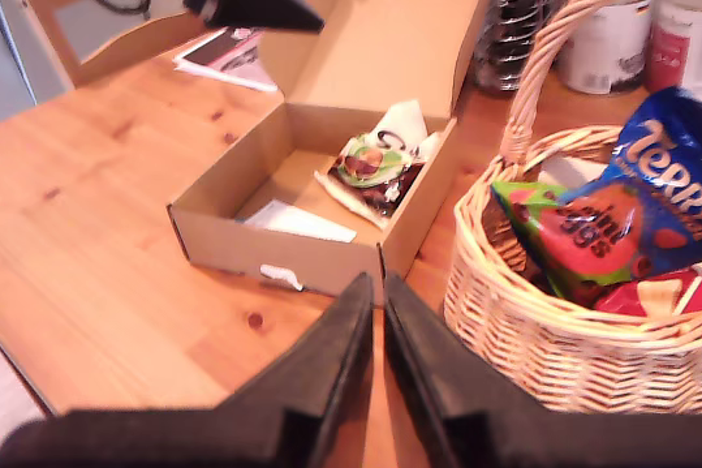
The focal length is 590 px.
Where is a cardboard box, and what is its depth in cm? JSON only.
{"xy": [401, 0], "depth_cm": 68.8}
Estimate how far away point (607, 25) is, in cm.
66.1
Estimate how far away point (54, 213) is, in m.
0.619
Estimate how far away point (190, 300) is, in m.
0.492
